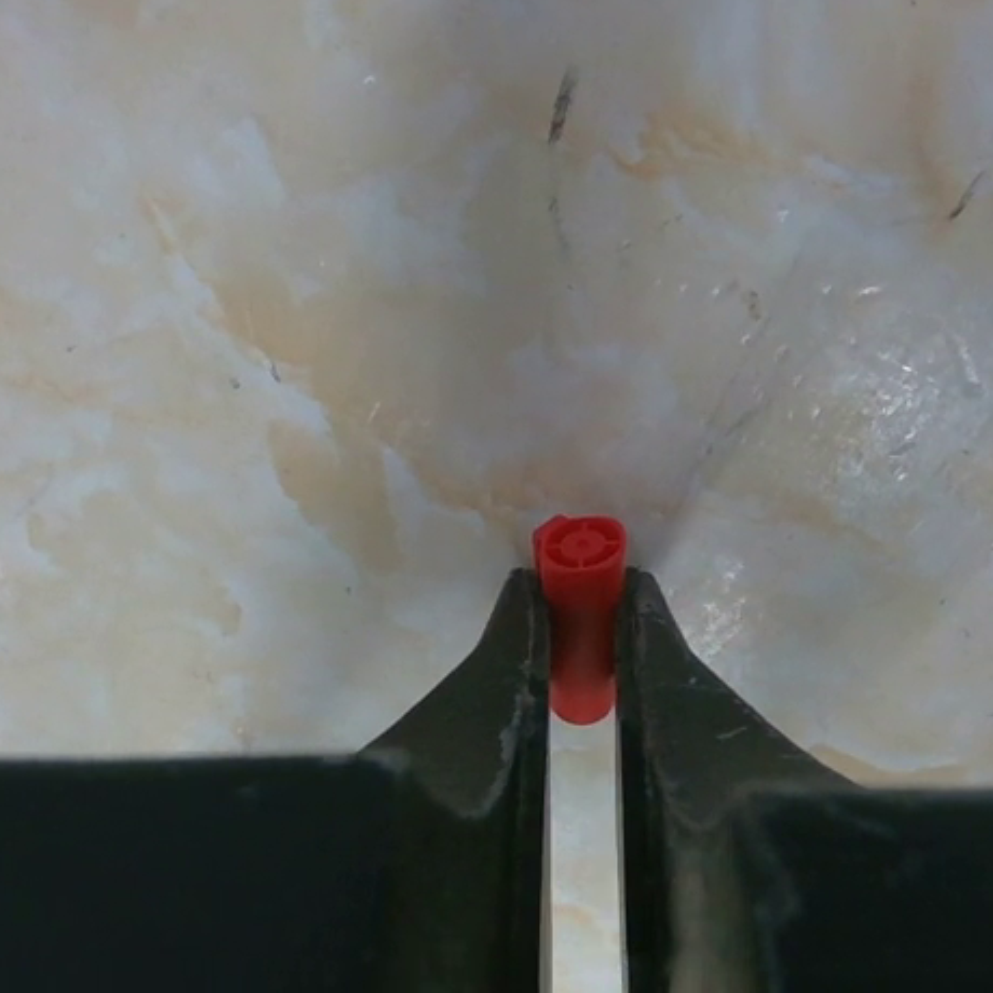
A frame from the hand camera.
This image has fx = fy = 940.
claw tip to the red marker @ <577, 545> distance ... 2.1 centimetres
